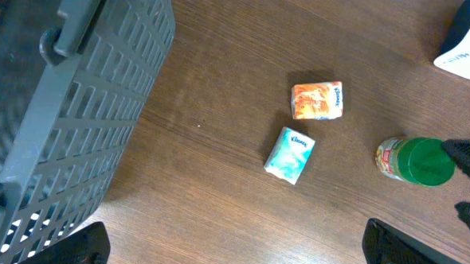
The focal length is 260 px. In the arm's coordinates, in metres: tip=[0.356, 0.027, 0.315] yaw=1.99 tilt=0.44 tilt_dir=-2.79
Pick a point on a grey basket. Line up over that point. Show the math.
Grey basket: pixel (54, 170)
Where the gripper would land: (231, 161)
Error right in the picture ≈ -0.145 m
Error up in the picture ≈ 0.010 m (measured in the arm's xy plane; from this camera angle, the point appears below the landing spot)
Picture right, in the arm's axes = (cos(yaw), sin(yaw)) = (cos(1.99), sin(1.99)) = (-0.407, 0.913)
Picture up, in the arm's axes = (-sin(yaw), cos(yaw)) = (-0.913, -0.407)
Move = error right × picture right + error up × picture up = -0.145 × (-0.407, 0.913) + 0.010 × (-0.913, -0.407) = (0.050, -0.136) m
Goal = tip + move = (0.356, 0.027) + (0.050, -0.136) = (0.406, -0.109) m
Length of the move = √(0.050² + (-0.136)²) = 0.145 m
Lined up before moving (within 0.02 m)? 0.145 ≥ 0.02, so no
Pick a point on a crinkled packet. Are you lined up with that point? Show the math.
Crinkled packet: pixel (291, 152)
Where the gripper would land: (231, 161)
Error right in the picture ≈ 0.089 m
Error up in the picture ≈ 0.018 m
Picture right, in the arm's axes = (cos(yaw), sin(yaw)) = (cos(1.99), sin(1.99)) = (-0.407, 0.913)
Picture up, in the arm's axes = (-sin(yaw), cos(yaw)) = (-0.913, -0.407)
Move = error right × picture right + error up × picture up = 0.089 × (-0.407, 0.913) + 0.018 × (-0.913, -0.407) = (-0.053, 0.074) m
Goal = tip + move = (0.356, 0.027) + (-0.053, 0.074) = (0.303, 0.101) m
Length of the move = √((-0.053)² + 0.074²) = 0.091 m
Lined up (within 0.02 m)? 0.091 ≥ 0.02, so no
